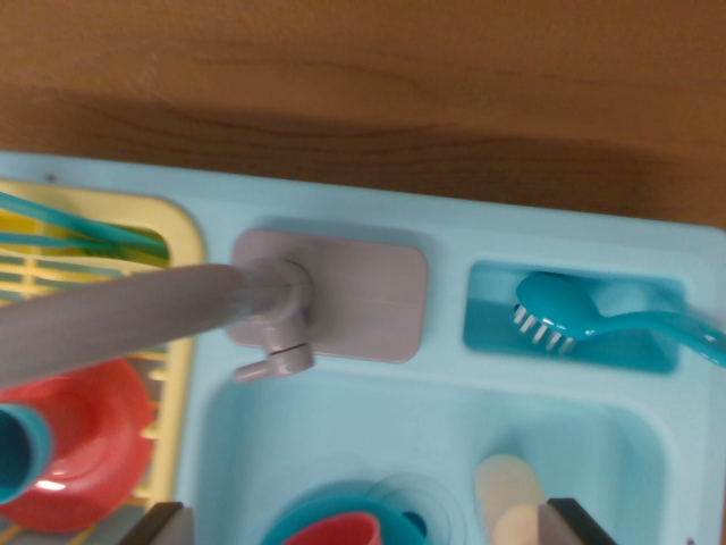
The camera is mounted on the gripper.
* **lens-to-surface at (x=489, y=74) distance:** 15.8 inches
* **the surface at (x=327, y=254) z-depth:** 11.3 inches
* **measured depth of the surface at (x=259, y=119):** 15.9 inches
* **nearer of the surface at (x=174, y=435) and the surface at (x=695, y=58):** the surface at (x=174, y=435)
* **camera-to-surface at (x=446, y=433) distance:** 14.3 inches
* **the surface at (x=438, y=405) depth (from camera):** 14.3 inches
